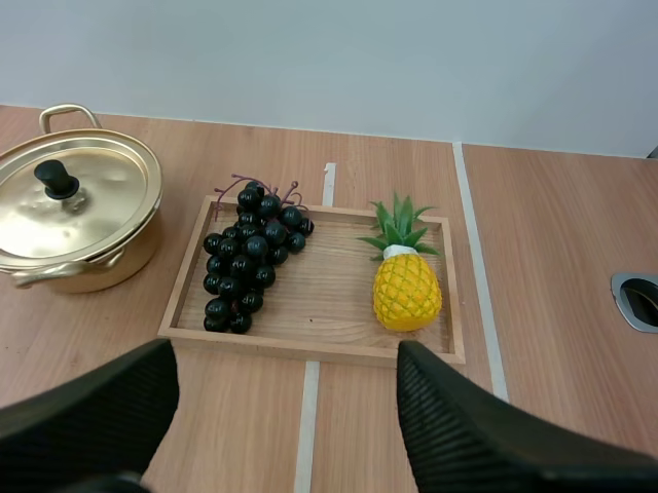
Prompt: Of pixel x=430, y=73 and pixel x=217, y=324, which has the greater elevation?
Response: Pixel x=430, y=73.

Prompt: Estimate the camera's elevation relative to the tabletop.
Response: Roughly 13.8 inches.

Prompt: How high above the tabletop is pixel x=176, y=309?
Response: Roughly 0.8 inches.

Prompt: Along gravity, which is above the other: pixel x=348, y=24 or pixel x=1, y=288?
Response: Pixel x=348, y=24.

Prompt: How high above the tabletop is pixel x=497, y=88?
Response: Roughly 3.3 inches.

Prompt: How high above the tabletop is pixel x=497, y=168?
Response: Roughly 0.0 inches.

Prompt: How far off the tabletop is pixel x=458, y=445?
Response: Roughly 10.7 inches.

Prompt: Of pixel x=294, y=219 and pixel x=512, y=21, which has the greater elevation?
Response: Pixel x=512, y=21.

